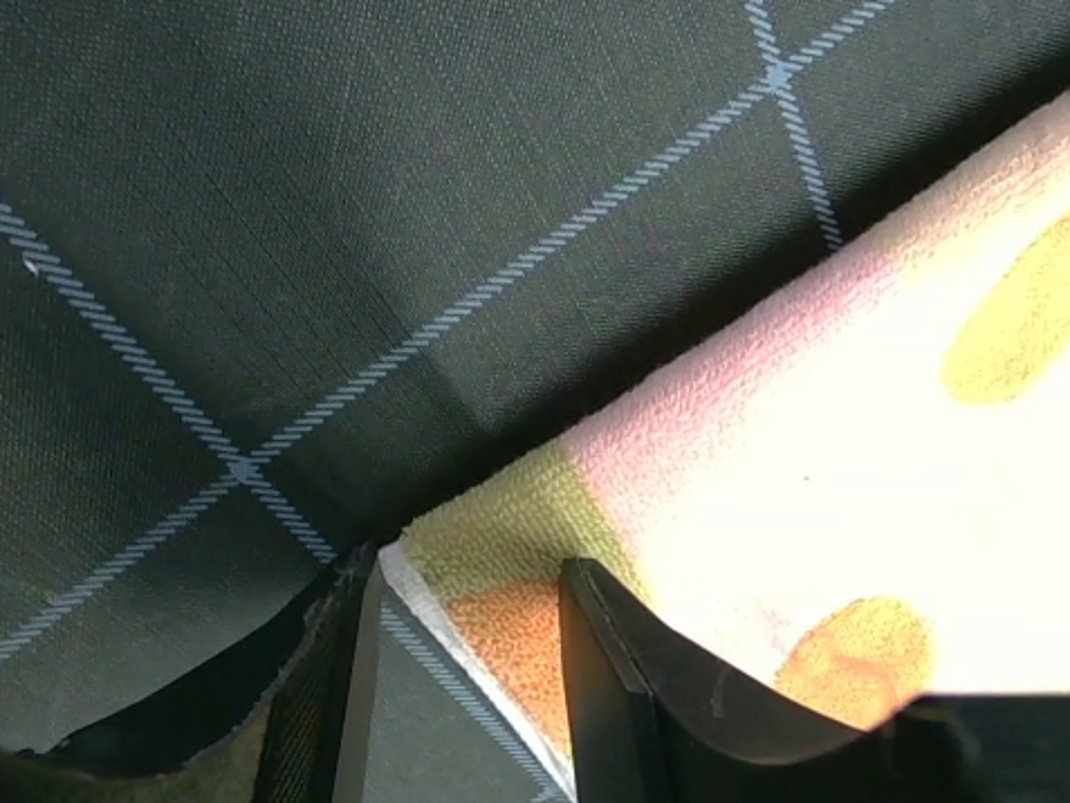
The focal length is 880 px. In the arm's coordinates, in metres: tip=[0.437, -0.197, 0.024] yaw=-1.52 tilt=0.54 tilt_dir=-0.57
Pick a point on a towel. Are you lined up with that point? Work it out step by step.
Towel: at (920, 478)
Where the gripper would land: (464, 559)
Gap right in the picture ≈ 0.098 m
Gap up in the picture ≈ 0.000 m
Picture right, in the arm's axes = (cos(yaw), sin(yaw)) = (cos(-1.52), sin(-1.52)) = (0.051, -0.999)
Picture up, in the arm's axes = (-sin(yaw), cos(yaw)) = (0.999, 0.051)
Move = gap right * picture right + gap up * picture up = 0.098 * (0.051, -0.999) + 0.000 * (0.999, 0.051) = (0.005, -0.098) m
New position = tip + move = (0.437, -0.197) + (0.005, -0.098) = (0.442, -0.295) m
Length of the move = sqrt(0.005^2 + (-0.098)^2) = 0.098 m
Lined up (within 0.02 m)? 0.098 >= 0.02, so no
